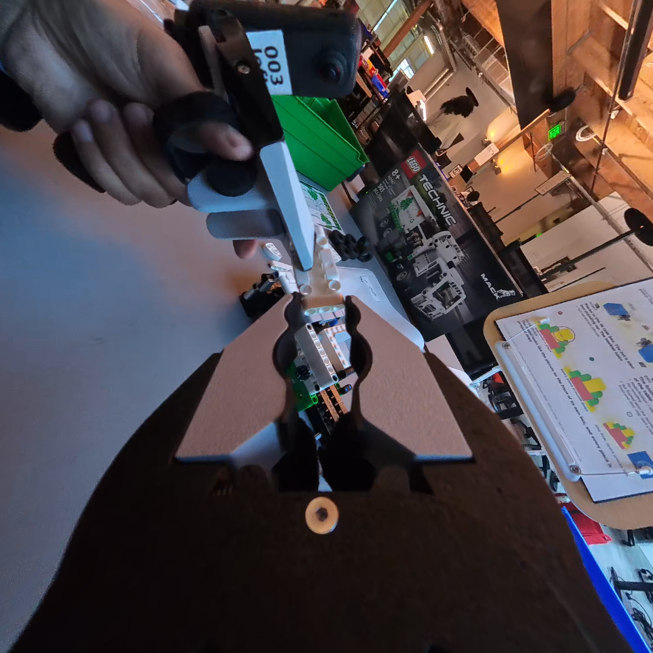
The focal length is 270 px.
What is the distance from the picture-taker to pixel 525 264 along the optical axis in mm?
1185

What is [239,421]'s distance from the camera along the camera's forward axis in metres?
0.071

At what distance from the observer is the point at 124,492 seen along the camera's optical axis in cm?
5.7

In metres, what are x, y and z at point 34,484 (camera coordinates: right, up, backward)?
(-0.141, -0.076, -0.132)

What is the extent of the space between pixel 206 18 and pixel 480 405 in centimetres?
23.4

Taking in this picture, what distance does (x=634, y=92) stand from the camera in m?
3.820

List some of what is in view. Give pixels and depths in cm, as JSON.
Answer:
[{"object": "green bin", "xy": [318, 137], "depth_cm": 48.7}, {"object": "clipboard sheet", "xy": [583, 388], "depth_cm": 42.3}]

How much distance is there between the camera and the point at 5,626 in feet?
0.362

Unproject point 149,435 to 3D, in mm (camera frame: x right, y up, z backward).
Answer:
(-44, -27, -68)

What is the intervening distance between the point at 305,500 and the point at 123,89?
0.216 metres

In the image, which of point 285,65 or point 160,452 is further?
point 285,65

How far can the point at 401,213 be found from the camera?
57.6cm

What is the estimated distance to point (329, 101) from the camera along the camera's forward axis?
0.623 meters

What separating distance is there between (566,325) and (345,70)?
51.1cm

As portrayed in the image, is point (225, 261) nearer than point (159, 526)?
No

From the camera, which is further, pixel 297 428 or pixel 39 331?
pixel 297 428

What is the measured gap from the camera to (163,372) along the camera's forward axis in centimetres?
19.7

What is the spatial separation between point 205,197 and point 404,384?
5.54 inches
